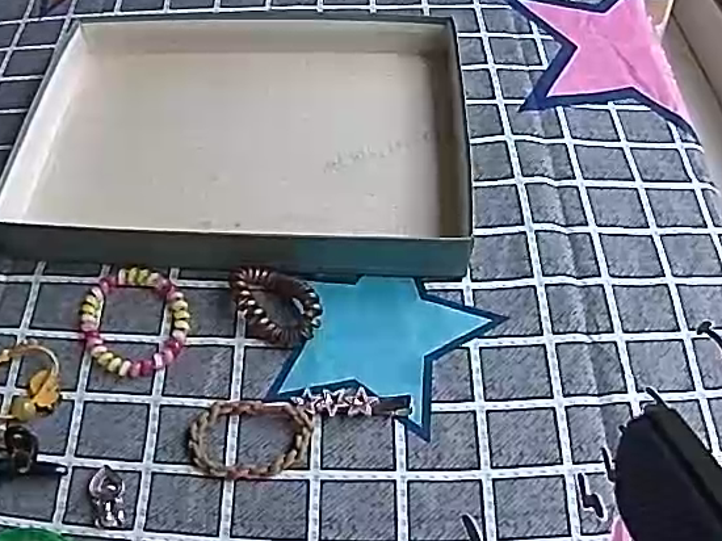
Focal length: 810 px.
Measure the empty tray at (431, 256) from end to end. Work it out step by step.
Actual size ≈ 30.3 cm
Endpoints: (22, 133), (465, 149)
Size in pixels = √((465 - 22)² + (149 - 133)²) = 443 px
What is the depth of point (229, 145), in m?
0.545
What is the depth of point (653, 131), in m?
0.531
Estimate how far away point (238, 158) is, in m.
0.535
